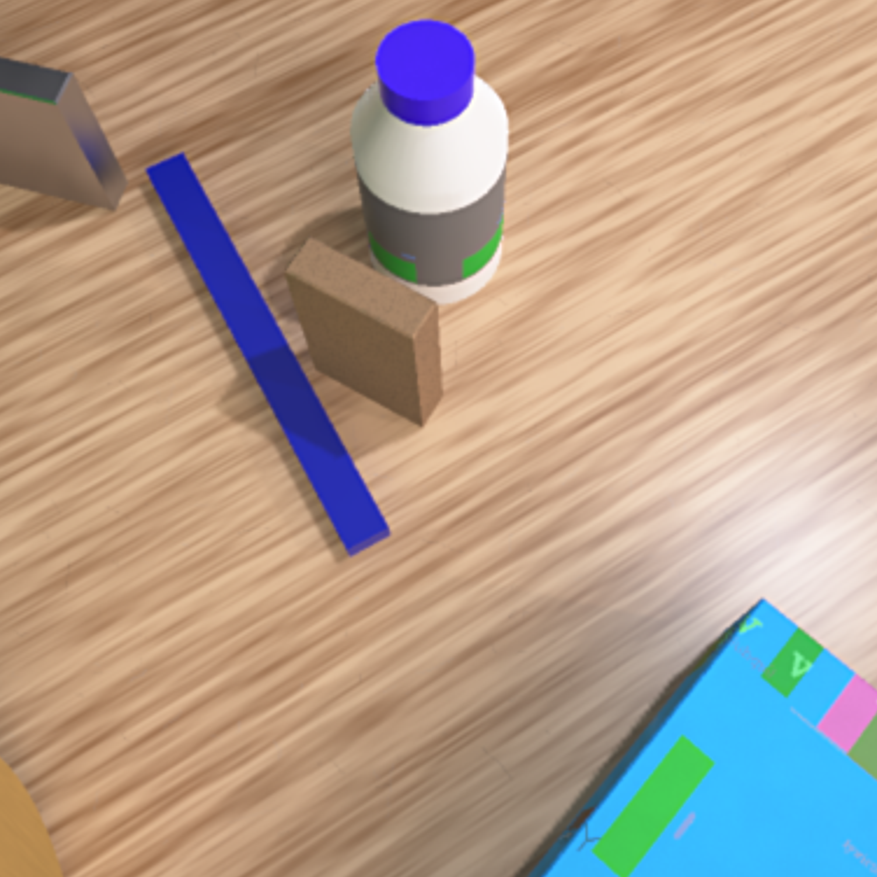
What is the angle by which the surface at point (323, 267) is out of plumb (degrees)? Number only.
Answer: 90
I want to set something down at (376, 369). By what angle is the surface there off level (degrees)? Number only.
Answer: 90
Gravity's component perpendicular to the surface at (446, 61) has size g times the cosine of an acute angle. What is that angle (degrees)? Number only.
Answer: 0
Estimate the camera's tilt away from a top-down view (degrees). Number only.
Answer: 20
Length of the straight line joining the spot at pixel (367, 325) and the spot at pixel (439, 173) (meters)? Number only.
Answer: 0.05
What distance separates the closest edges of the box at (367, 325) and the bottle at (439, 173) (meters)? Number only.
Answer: 0.03
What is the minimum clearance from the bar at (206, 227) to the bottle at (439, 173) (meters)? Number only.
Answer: 0.04
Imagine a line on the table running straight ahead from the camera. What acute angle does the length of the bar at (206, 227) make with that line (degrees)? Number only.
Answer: 25
